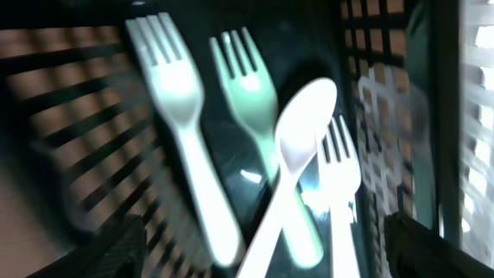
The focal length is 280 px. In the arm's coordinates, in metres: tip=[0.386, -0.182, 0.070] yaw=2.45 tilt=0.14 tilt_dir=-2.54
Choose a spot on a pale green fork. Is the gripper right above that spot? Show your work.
Pale green fork: pixel (250, 102)
Spot straight below the gripper: (272, 149)
Gap right in the image ≈ -0.012 m
Gap up in the image ≈ 0.027 m
Image right, in the arm's axes = (cos(yaw), sin(yaw)) = (cos(2.45), sin(2.45)) = (-0.770, 0.638)
Image up, in the arm's axes = (-sin(yaw), cos(yaw)) = (-0.638, -0.770)
Move = gap right × image right + gap up × image up = -0.012 × (-0.770, 0.638) + 0.027 × (-0.638, -0.770) = (-0.008, -0.028) m
New position = tip + move = (0.386, -0.182) + (-0.008, -0.028) = (0.378, -0.210) m
Distance to move = √((-0.008)² + (-0.028)²) = 0.029 m
Lined up (within 0.02 m)? 0.029 ≥ 0.02, so no
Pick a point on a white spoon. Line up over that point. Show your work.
White spoon: pixel (297, 136)
Spot straight below the gripper: (272, 149)
Gap right in the image ≈ 0.012 m
Gap up in the image ≈ 0.012 m
Image right, in the arm's axes = (cos(yaw), sin(yaw)) = (cos(2.45), sin(2.45)) = (-0.770, 0.638)
Image up, in the arm's axes = (-sin(yaw), cos(yaw)) = (-0.638, -0.770)
Move = gap right × image right + gap up × image up = 0.012 × (-0.770, 0.638) + 0.012 × (-0.638, -0.770) = (-0.017, -0.002) m
New position = tip + move = (0.386, -0.182) + (-0.017, -0.002) = (0.369, -0.184) m
Distance to move = √((-0.017)² + (-0.002)²) = 0.017 m
Lined up to begin with (within 0.02 m)? 0.017 < 0.02, so yes
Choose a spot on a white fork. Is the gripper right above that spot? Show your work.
White fork: pixel (186, 120)
Spot straight below the gripper: (272, 149)
Gap right in the image ≈ -0.046 m
Gap up in the image ≈ 0.018 m
Image right, in the arm's axes = (cos(yaw), sin(yaw)) = (cos(2.45), sin(2.45)) = (-0.770, 0.638)
Image up, in the arm's axes = (-sin(yaw), cos(yaw)) = (-0.638, -0.770)
Move = gap right × image right + gap up × image up = -0.046 × (-0.770, 0.638) + 0.018 × (-0.638, -0.770) = (0.024, -0.043) m
New position = tip + move = (0.386, -0.182) + (0.024, -0.043) = (0.410, -0.225) m
Distance to move = √(0.024² + (-0.043)²) = 0.049 m
Lined up (within 0.02 m)? 0.049 ≥ 0.02, so no
